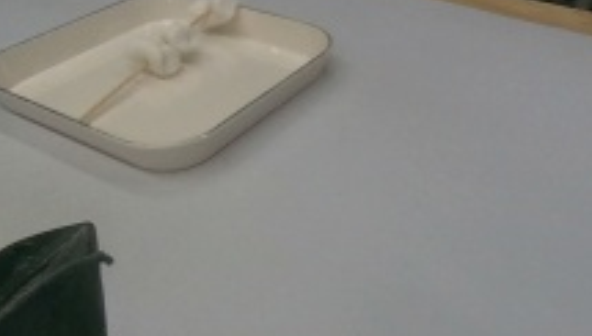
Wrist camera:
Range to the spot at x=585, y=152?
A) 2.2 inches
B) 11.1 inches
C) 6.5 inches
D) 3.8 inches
B) 11.1 inches
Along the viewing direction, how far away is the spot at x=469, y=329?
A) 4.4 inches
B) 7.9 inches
B) 7.9 inches
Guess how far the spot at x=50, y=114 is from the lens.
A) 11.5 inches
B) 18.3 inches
A) 11.5 inches
